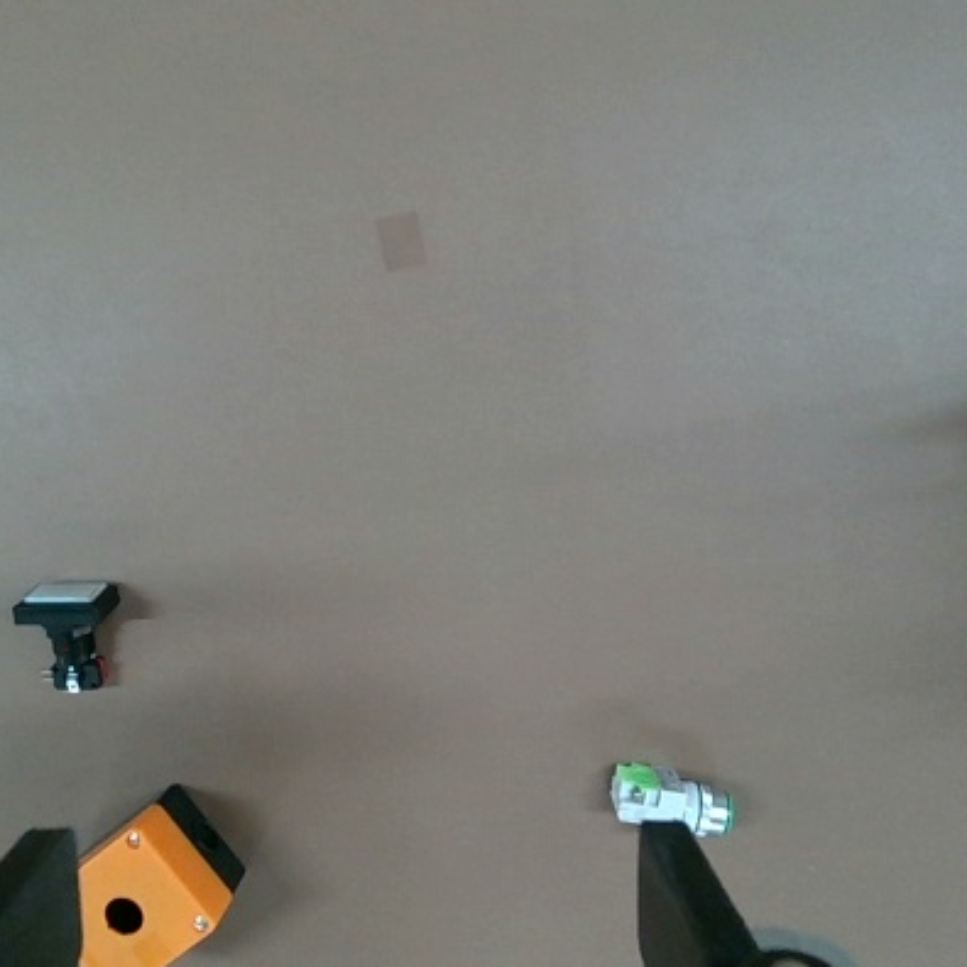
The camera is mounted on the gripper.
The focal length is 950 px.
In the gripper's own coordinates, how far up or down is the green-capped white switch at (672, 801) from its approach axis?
down by 0.138 m
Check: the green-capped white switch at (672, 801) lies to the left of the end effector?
no
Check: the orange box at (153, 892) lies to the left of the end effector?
yes
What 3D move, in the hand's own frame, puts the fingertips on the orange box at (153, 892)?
left by 0.136 m, down by 0.184 m and forward by 0.327 m
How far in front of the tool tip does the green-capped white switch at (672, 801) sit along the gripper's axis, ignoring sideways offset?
0.338 m
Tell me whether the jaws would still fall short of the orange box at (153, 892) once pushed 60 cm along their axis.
no
